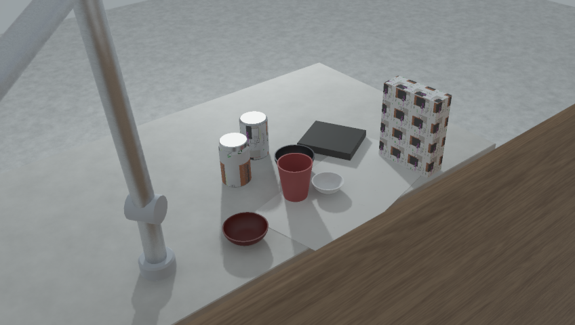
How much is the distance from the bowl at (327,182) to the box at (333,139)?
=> approx. 18 centimeters
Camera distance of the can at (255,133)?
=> approx. 144 centimeters
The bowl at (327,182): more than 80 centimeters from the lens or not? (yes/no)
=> yes
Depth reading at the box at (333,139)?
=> approx. 152 centimeters
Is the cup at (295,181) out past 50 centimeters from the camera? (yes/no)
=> yes
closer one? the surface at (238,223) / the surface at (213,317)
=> the surface at (213,317)
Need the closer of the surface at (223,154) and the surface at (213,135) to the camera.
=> the surface at (223,154)
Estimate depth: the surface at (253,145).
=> approx. 146 centimeters
